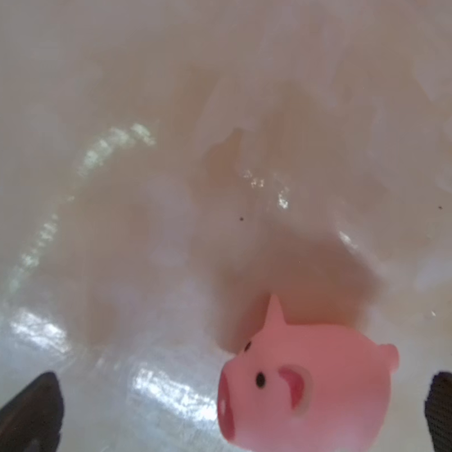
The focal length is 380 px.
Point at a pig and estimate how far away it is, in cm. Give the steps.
Location: (306, 384)
Opposite edges: (228, 361), (381, 425)
Span in pixels = sqrt((381 - 228)^2 + (425 - 361)^2) = 166 px
Actual span ≈ 4.3 cm
Distance = focal length * actual span / span in pixels = 380 * 4.3 / 166 = 9.8 cm
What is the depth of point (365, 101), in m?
0.105
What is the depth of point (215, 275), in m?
0.110
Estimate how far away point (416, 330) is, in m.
0.123
